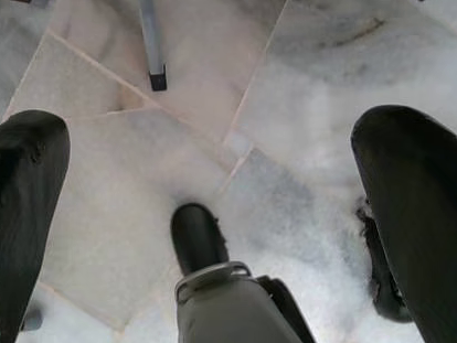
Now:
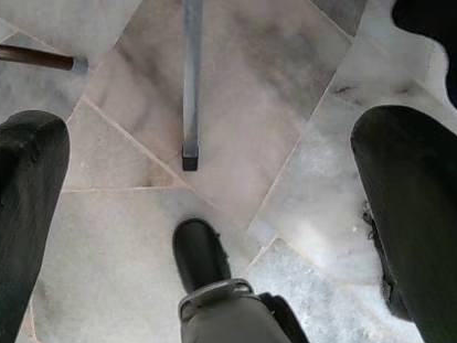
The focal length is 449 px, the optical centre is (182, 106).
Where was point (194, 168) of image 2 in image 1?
[164, 87]
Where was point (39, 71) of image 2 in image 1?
[1, 9]
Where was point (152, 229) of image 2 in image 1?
[128, 152]
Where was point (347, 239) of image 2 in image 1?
[323, 144]
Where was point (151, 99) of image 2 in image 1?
[115, 25]
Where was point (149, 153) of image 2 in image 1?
[118, 78]
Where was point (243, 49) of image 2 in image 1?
out of view
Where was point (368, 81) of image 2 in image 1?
out of view
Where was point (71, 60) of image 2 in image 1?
out of view
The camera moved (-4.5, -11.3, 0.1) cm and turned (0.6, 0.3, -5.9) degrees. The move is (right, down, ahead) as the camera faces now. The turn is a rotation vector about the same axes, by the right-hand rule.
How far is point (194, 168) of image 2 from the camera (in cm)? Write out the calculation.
In image 1: (164, 87)
Lens distortion: small
Corrected for the turn = (164, 87) rotated by (-0.6, -0.3, 5.9) degrees = (163, 90)
Parallax in y = 90 - 168 = -78 px
Pixels from centre = 90 - 106 = -16 px
Depth = (focal length · move down - pixels from centre · move ahead) / parallax = (449 · (-11.3) - (-16) · 0.1) / (-78) = (-5073.7 - (-1.6)) / (-78) = -5072.1 / (-78) = 65.0 cm
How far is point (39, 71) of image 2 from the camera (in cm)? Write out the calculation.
In image 1: (1, 9)
Lens distortion: small
Corrected for the turn = (1, 9) rotated by (-0.6, -0.3, 5.9) degrees = (9, -4)
Parallax in y = -4 - 71 = -75 px
Pixels from centre = -4 - 106 = -110 px
Depth = (focal length · move down - pixels from centre · move ahead) / parallax = (449 · (-11.3) - (-110) · 0.1) / (-75) = (-5073.7 - (-11)) / (-75) = -5062.7 / (-75) = 67.5 cm
